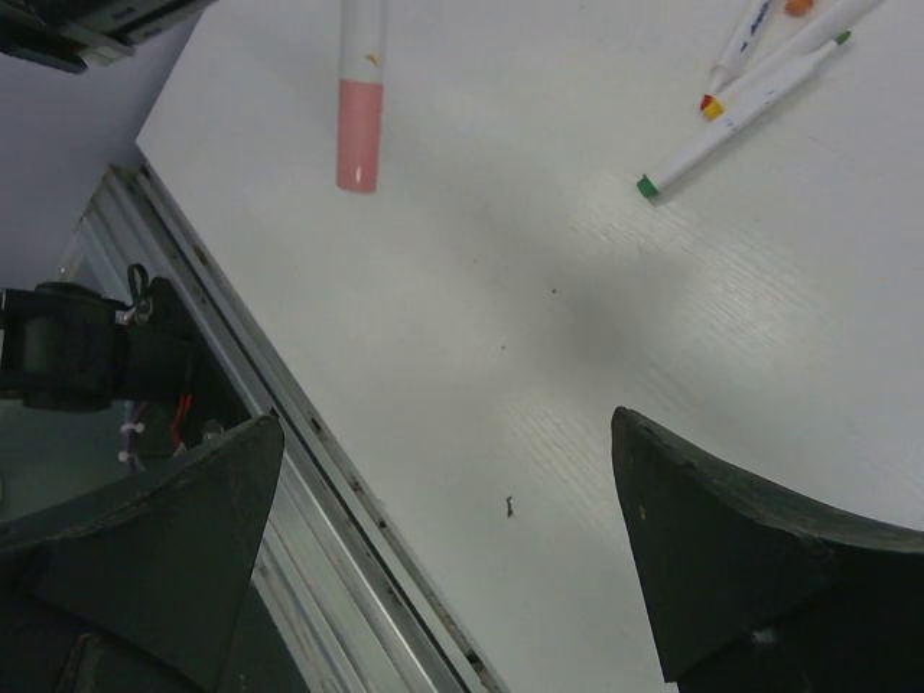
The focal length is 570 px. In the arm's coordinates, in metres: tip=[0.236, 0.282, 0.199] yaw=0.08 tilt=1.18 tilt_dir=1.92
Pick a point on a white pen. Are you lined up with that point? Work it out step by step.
White pen: pixel (800, 68)
Going straight down, the gripper lands at: (634, 450)
Offset right in the picture ≈ 0.095 m
Offset up in the picture ≈ 0.172 m
Picture right, in the arm's axes = (cos(yaw), sin(yaw)) = (cos(0.08), sin(0.08)) = (0.997, 0.080)
Picture up, in the arm's axes = (-sin(yaw), cos(yaw)) = (-0.080, 0.997)
Move = offset right * picture right + offset up * picture up = 0.095 * (0.997, 0.080) + 0.172 * (-0.080, 0.997) = (0.081, 0.179) m
Target = tip + move = (0.236, 0.282) + (0.081, 0.179) = (0.317, 0.461) m
Length of the move = sqrt(0.081^2 + 0.179^2) = 0.196 m
Lined up (within 0.02 m)? 0.196 >= 0.02, so no
